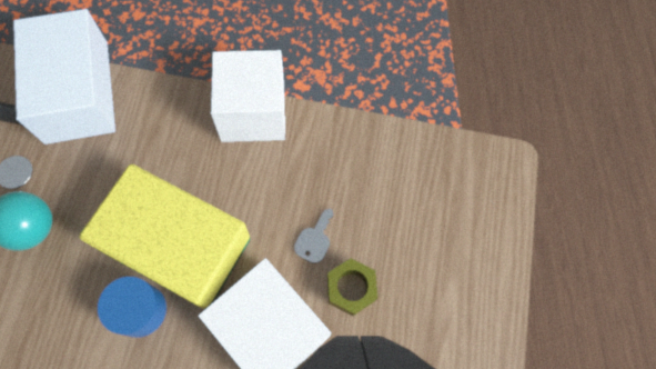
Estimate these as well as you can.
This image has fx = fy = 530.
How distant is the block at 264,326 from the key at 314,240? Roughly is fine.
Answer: ~74 millimetres
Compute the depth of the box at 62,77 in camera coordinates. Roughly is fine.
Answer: ~369 millimetres
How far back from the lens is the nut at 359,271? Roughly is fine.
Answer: ~358 millimetres
